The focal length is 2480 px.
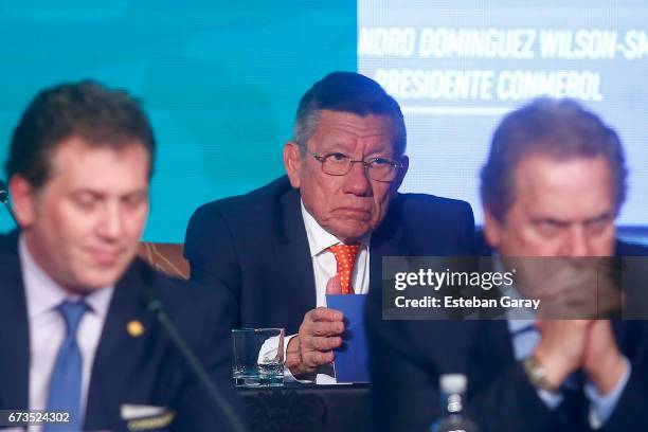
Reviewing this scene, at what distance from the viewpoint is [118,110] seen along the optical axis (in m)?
6.74

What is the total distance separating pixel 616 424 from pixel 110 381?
138cm

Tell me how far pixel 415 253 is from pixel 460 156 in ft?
1.02

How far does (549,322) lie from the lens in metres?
6.86

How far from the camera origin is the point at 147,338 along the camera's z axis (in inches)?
259

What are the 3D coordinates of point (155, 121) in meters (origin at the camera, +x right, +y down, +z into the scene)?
(-0.48, -0.27, 7.02)

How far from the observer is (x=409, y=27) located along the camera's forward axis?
7258mm

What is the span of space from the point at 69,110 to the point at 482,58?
4.27ft

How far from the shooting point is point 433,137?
7242 mm

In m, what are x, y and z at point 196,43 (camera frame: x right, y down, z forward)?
(-0.37, -0.50, 7.20)

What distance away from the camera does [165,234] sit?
23.4 feet

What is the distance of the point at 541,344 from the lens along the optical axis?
22.4 feet

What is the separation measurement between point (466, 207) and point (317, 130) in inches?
19.8

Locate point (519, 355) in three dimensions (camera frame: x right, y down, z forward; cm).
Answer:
(54, 38, 682)

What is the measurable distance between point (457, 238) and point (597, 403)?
719 millimetres

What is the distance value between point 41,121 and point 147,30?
0.61 metres

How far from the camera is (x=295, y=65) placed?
724 centimetres

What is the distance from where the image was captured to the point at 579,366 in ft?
21.9
